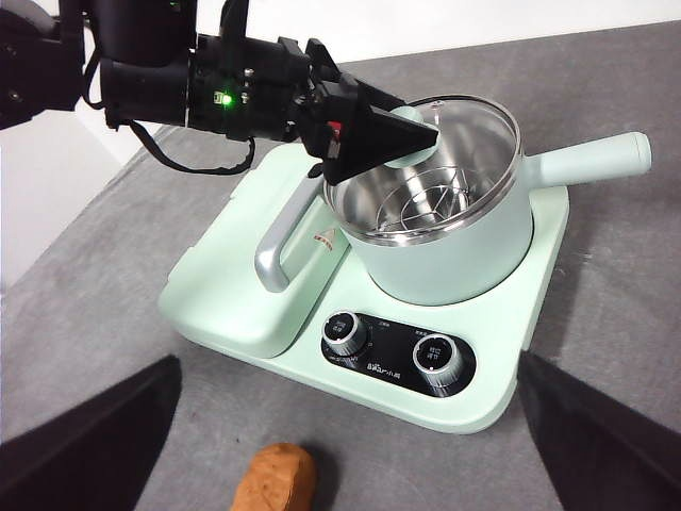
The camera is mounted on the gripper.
Prompt: How far ahead, along the approach direction, is the side handle seen at x=272, y=277 from the gripper fingers?
Response: About 10.9 inches along the axis.

Prompt: Does the side handle seen at x=272, y=277 appear on the left or right relative to the tool tip?
Response: It's left for the side handle seen at x=272, y=277.

